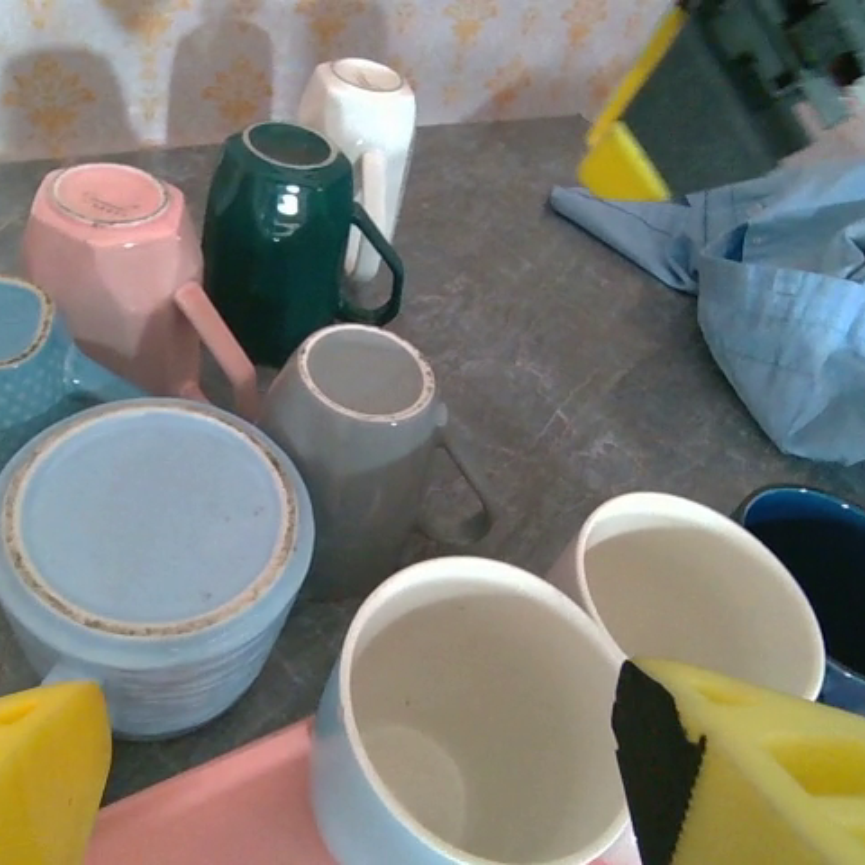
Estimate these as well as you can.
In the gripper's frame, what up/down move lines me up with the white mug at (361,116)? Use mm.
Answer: 59 up
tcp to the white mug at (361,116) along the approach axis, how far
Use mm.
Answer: 385
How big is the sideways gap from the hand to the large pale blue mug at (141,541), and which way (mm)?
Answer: 67 left
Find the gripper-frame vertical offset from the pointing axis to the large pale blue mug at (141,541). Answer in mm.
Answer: 53 down
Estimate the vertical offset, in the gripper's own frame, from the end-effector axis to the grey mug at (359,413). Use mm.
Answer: 29 down
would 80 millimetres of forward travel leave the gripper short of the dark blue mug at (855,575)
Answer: yes
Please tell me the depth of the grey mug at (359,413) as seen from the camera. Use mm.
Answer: 247
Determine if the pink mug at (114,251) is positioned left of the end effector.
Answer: yes
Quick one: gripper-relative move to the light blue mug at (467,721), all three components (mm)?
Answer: 39 right, 130 down and 114 forward
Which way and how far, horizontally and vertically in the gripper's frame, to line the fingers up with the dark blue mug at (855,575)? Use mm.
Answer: 209 right and 111 down
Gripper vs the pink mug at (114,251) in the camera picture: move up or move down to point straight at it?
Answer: up
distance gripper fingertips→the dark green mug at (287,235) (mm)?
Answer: 285
